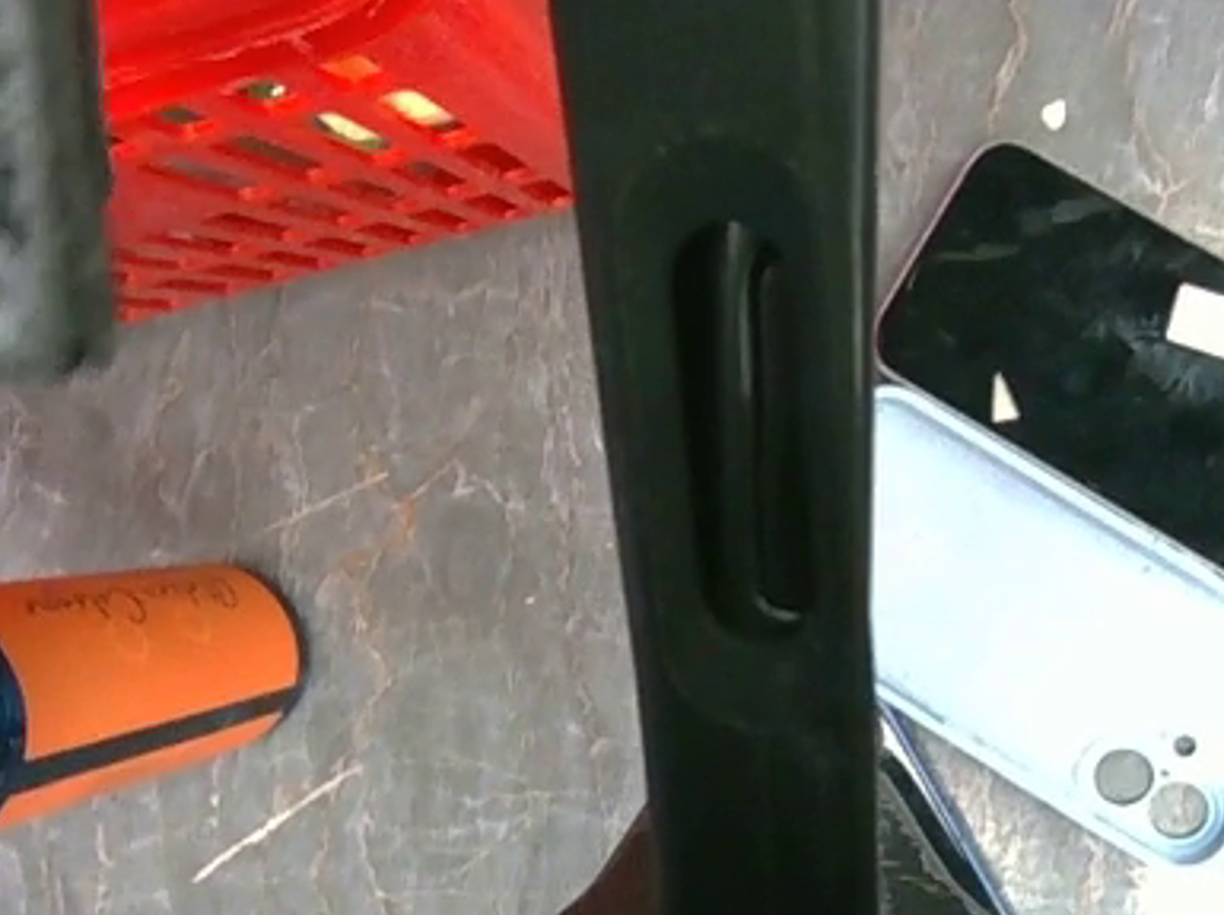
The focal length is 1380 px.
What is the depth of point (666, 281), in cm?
6.2
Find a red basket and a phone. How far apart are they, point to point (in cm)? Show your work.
Red basket: pixel (290, 61), depth ≈ 16.7 cm
Phone: pixel (1085, 659), depth ≈ 37.9 cm
Offset across the image ≈ 16.2 cm
Depth offset = 37.9 - 16.7 = 21.2 cm
Total distance = √(offset across the image² + depth offset²) = √(16.2² + 21.2²) = 26.7 cm
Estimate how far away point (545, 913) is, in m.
0.414
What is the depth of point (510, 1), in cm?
22.0
